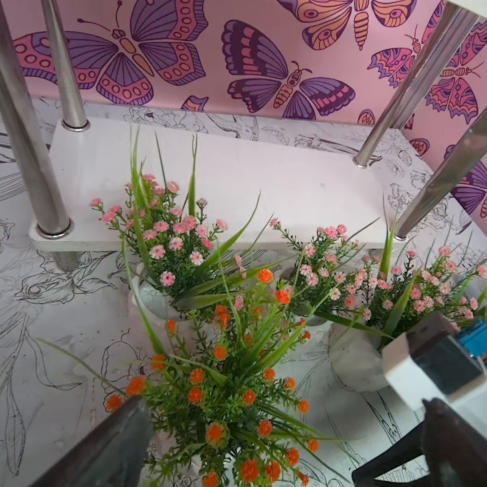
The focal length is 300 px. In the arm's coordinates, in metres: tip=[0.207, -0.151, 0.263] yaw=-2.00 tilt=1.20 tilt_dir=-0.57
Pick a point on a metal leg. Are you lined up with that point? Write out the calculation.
Metal leg: at (16, 97)
Where the gripper would land if lowered straight down: (220, 463)
Offset right in the image ≈ -0.173 m
Offset up in the image ≈ 0.174 m
Image right, in the arm's axes = (cos(yaw), sin(yaw)) = (cos(-2.00), sin(-2.00)) = (-0.416, -0.909)
Image up, in the arm's axes = (-sin(yaw), cos(yaw)) = (0.909, -0.416)
Move = offset right * image right + offset up * image up = -0.173 * (-0.416, -0.909) + 0.174 * (0.909, -0.416) = (0.230, 0.085) m
Target = tip + move = (0.207, -0.151) + (0.230, 0.085) = (0.437, -0.066) m
Distance to move = sqrt(0.230^2 + 0.085^2) = 0.245 m
Lined up (within 0.02 m)? 0.245 >= 0.02, so no
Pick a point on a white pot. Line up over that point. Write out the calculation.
White pot: at (353, 351)
Where the gripper would land if lowered straight down: (220, 463)
Offset right in the image ≈ 0.152 m
Offset up in the image ≈ 0.114 m
Image right, in the arm's axes = (cos(yaw), sin(yaw)) = (cos(-2.00), sin(-2.00)) = (-0.416, -0.909)
Image up, in the arm's axes = (-sin(yaw), cos(yaw)) = (0.909, -0.416)
Move = offset right * image right + offset up * image up = 0.152 * (-0.416, -0.909) + 0.114 * (0.909, -0.416) = (0.040, -0.186) m
Target = tip + move = (0.207, -0.151) + (0.040, -0.186) = (0.247, -0.337) m
Distance to move = sqrt(0.040^2 + (-0.186)^2) = 0.190 m
Lined up to begin with (within 0.02 m)? 0.190 >= 0.02, so no
